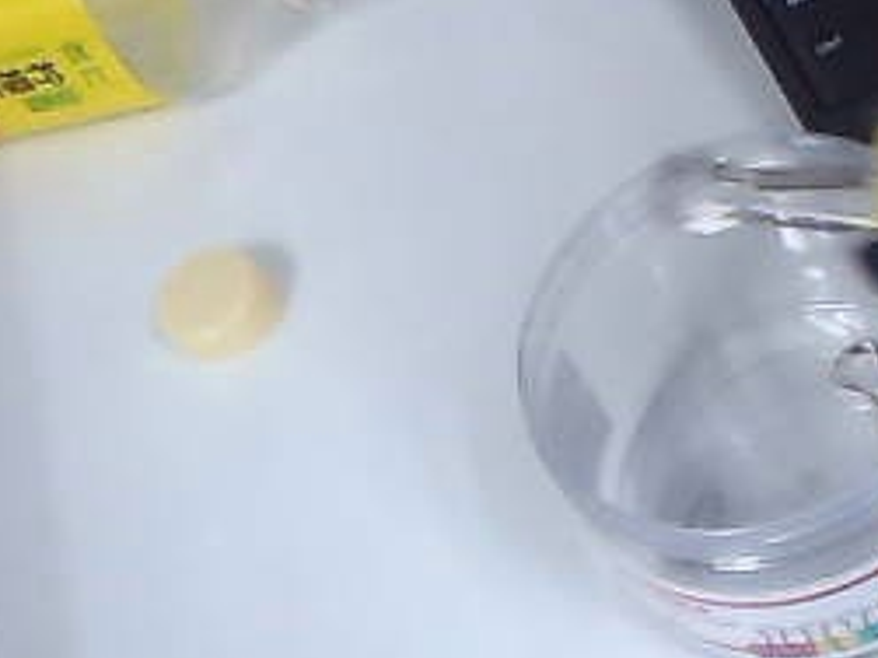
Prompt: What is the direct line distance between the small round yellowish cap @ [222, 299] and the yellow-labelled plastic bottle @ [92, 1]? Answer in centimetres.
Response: 10.2 centimetres

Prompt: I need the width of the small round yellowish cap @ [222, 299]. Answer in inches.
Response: 1.4 inches

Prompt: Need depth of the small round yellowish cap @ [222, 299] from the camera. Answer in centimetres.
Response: 44.8 centimetres

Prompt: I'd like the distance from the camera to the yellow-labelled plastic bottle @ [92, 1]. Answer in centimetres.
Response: 46.9 centimetres

